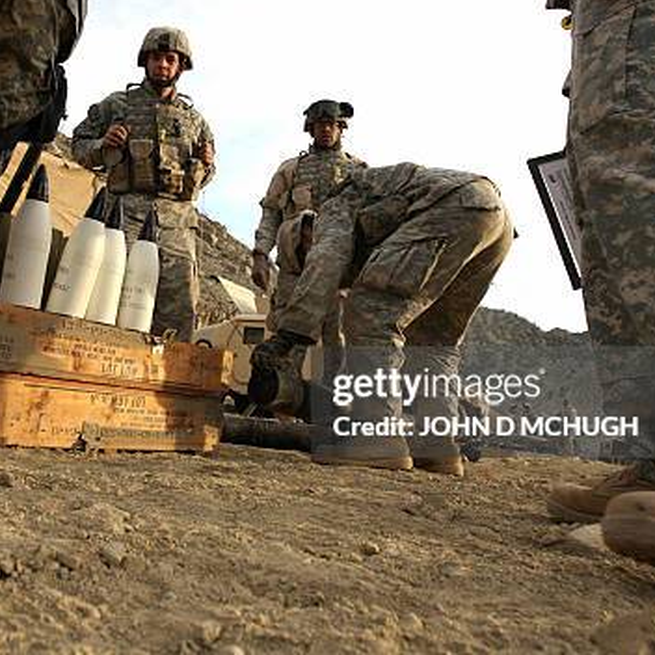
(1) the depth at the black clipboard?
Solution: 2.10 metres
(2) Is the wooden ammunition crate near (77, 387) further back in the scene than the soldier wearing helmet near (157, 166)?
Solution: no
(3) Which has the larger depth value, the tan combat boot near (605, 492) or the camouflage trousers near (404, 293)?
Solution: the camouflage trousers
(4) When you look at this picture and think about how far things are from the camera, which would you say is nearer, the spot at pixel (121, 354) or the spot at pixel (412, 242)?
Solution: the spot at pixel (121, 354)
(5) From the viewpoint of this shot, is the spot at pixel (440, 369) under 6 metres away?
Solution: yes
